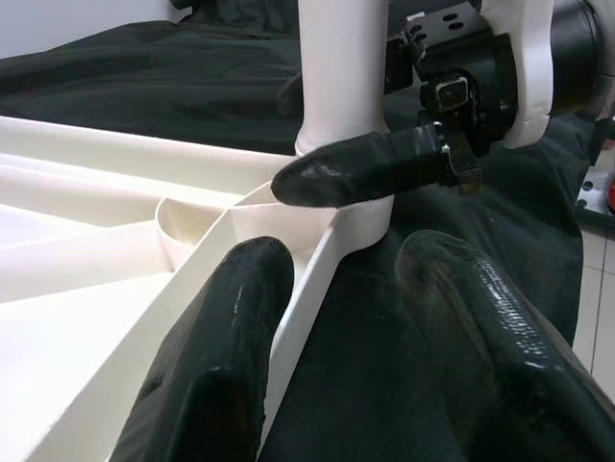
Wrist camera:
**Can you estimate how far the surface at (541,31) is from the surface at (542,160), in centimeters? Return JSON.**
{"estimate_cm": 17.5}

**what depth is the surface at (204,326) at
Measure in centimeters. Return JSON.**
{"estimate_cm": 6.3}

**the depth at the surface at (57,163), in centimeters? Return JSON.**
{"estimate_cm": 22.9}

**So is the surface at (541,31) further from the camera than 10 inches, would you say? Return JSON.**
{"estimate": false}

